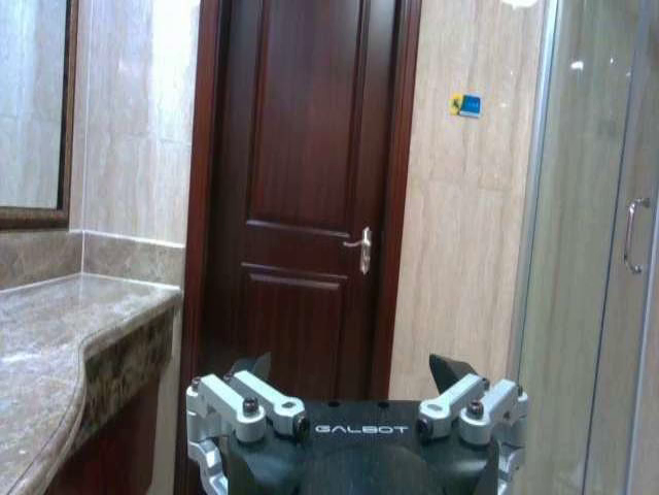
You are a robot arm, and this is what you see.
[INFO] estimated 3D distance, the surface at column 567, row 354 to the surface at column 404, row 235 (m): 0.6
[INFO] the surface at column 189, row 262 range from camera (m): 1.2
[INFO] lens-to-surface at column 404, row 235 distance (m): 1.3
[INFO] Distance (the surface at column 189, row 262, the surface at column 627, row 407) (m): 1.4
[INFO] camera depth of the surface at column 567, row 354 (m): 1.1
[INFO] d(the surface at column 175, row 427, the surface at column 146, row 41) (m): 1.1
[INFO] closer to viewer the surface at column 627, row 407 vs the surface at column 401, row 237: surface at column 627, row 407
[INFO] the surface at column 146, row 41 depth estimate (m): 1.2
